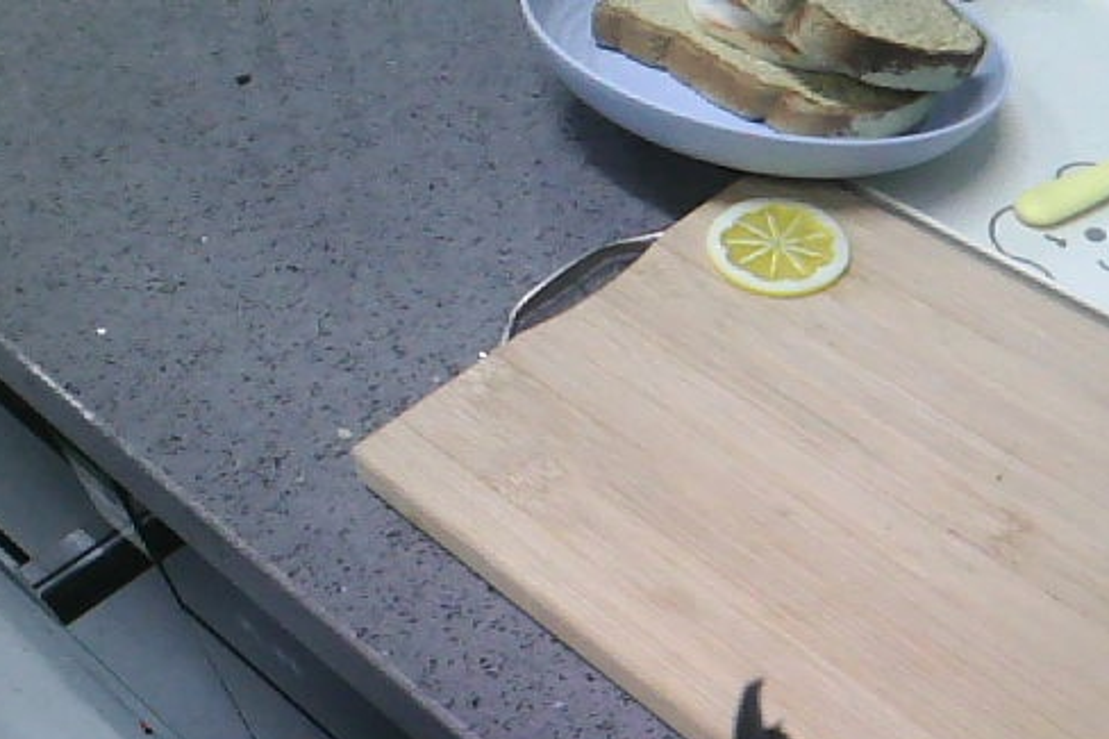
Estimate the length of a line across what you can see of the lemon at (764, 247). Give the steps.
Actual span ≈ 5.7 cm
Edges: (707, 247), (848, 247)
Span in the image = 848 - 707 = 141 px
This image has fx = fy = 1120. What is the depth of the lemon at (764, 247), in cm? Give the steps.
Distance = focal length × actual span / span in the image = 1120 × 5.7 / 141 = 45.3 cm
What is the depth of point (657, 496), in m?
0.37
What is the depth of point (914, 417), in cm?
40.2
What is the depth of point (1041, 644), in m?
0.34
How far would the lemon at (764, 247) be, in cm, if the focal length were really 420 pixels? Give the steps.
Distance = focal length × actual span / span in the image = 420 × 5.7 / 141 = 17.0 cm
